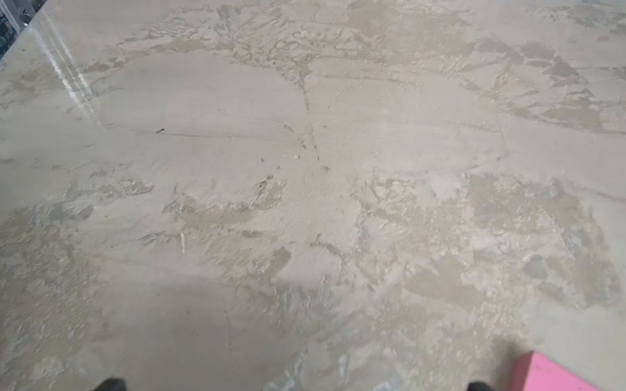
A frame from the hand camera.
Q: What is the distance between the camera and the spot at pixel (309, 60), in inches? Answer in a sentence.
A: In camera coordinates, the spot at pixel (309, 60) has a depth of 11.0 inches.
Q: Find the depth of the spot at pixel (326, 125). (Unit: inches) Answer in a sentence.
A: The depth at the spot at pixel (326, 125) is 9.4 inches.
Q: The spot at pixel (97, 113) and the spot at pixel (262, 186): which is further from the camera? Answer in a sentence.
A: From the camera's viewpoint, the farther of the spot at pixel (97, 113) and the spot at pixel (262, 186) is the spot at pixel (97, 113).
Q: Tell me the distance between the camera and the spot at pixel (597, 116). (Unit: inches) Answer in a sentence.
A: The spot at pixel (597, 116) sits 9.9 inches from the camera.
Q: Camera-to-spot at pixel (533, 150) range, in inches? Answer in a sentence.
A: From where the picture was taken, the spot at pixel (533, 150) is about 9.1 inches away.
Q: Estimate the real-world distance between the spot at pixel (326, 125) and the spot at pixel (547, 225). (Unit: inches) Answer in a sentence.
A: The distance from the spot at pixel (326, 125) to the spot at pixel (547, 225) is 5.6 inches.
Q: Give me the depth of the spot at pixel (547, 225). (Unit: inches) Answer in a sentence.
A: The spot at pixel (547, 225) appears at a camera distance of 7.8 inches.
